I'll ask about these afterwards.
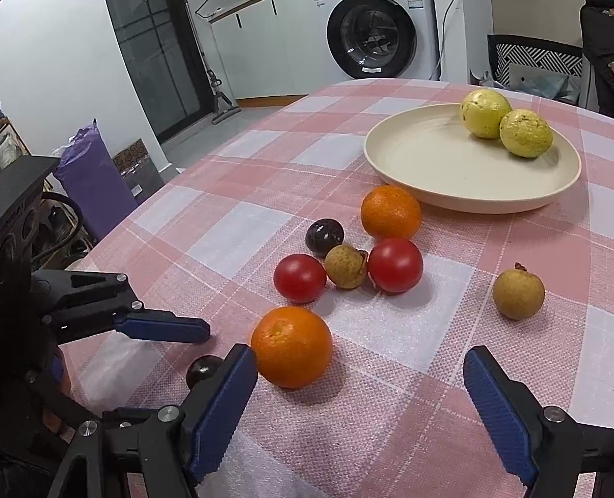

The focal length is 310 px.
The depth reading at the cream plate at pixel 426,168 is twenty-six centimetres.
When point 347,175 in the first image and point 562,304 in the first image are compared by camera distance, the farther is point 347,175 in the first image.
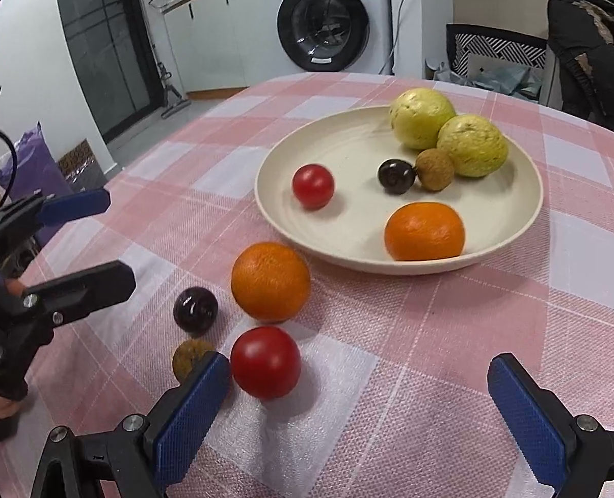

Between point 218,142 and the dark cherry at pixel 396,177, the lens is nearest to the dark cherry at pixel 396,177.
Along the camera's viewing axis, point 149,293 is twenty centimetres out.
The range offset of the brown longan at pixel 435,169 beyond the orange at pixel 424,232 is five centimetres.
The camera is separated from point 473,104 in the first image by twenty-five centimetres.
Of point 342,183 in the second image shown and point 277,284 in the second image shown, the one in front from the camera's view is point 277,284 in the second image shown.
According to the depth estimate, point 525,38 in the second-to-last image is one hundred ten centimetres from the camera.
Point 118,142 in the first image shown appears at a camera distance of one hundred thirty-nine centimetres.
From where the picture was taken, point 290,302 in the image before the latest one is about nineteen centimetres away.
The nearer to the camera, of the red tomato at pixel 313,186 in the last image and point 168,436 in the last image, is point 168,436 in the last image.
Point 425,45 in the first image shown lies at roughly one hundred ten centimetres from the camera.
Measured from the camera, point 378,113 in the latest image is twenty-seven centimetres away.
